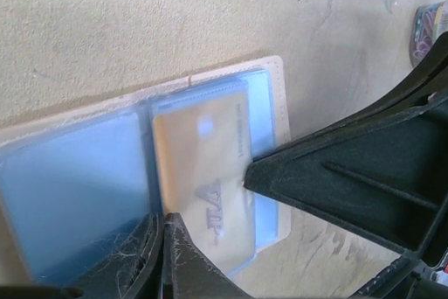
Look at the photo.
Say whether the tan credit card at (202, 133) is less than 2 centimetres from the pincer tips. no
